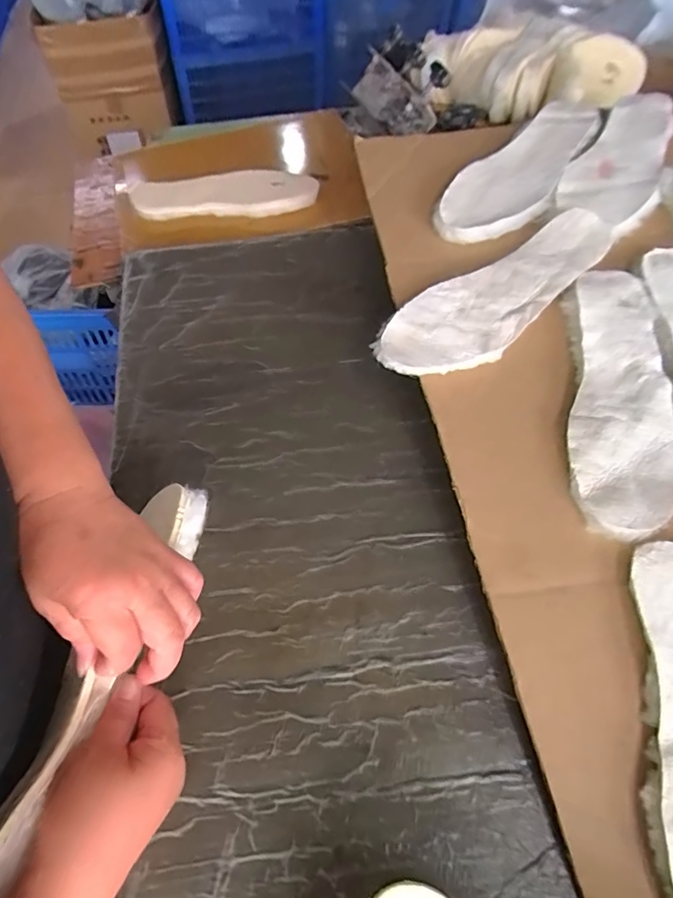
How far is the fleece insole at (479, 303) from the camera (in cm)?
48.3
